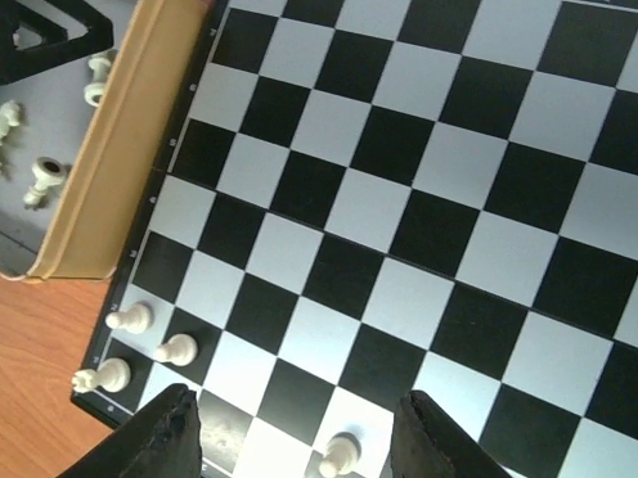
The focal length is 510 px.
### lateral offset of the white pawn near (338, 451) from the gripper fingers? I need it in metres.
Right 0.017m.

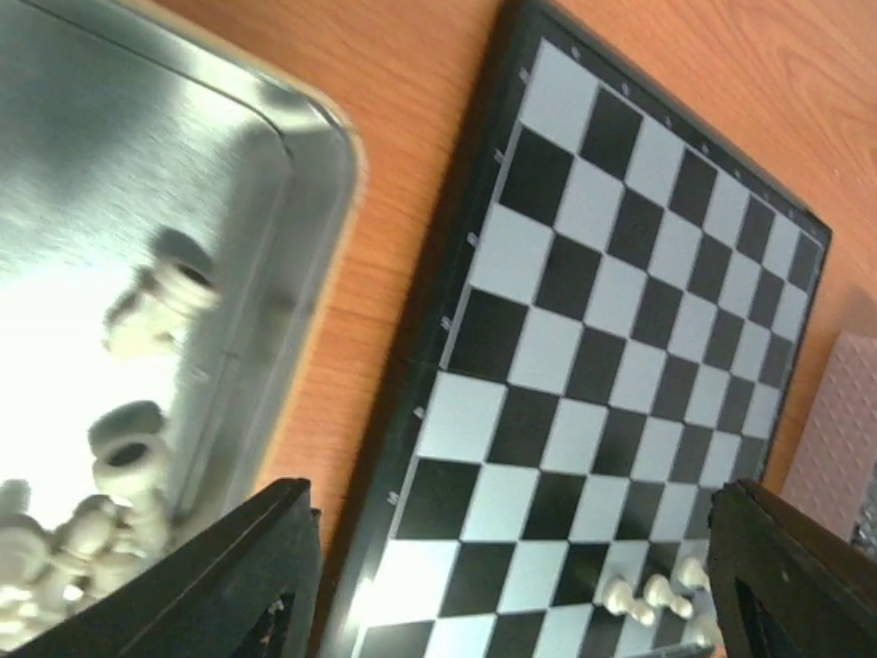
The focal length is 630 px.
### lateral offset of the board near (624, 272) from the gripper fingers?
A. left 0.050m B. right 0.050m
B

